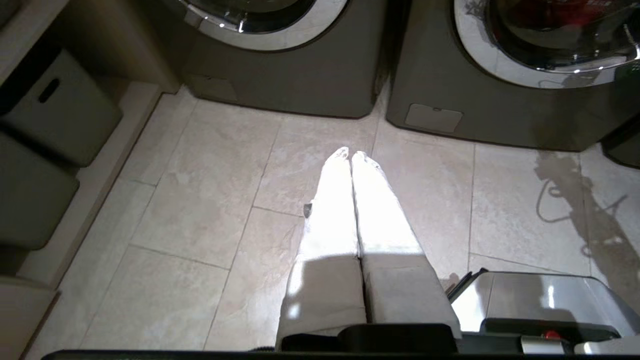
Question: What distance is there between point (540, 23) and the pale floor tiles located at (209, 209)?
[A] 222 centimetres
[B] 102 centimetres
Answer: [B] 102 centimetres

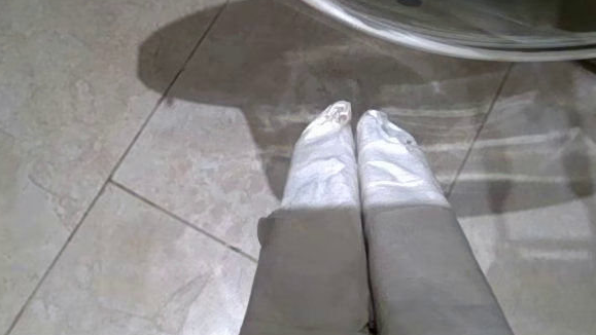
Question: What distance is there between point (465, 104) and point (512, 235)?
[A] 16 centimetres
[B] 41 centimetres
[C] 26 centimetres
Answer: [A] 16 centimetres

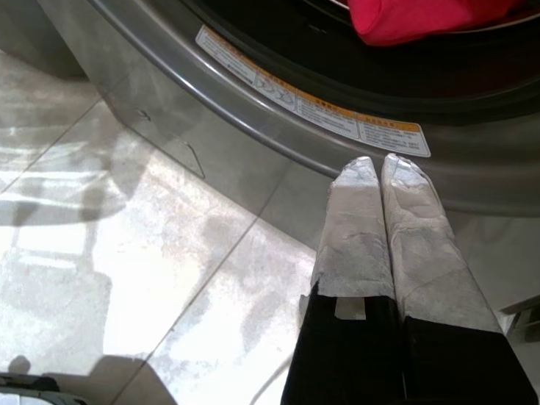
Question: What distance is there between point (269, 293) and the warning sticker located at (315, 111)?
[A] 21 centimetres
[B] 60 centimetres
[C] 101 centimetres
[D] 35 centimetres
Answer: [D] 35 centimetres

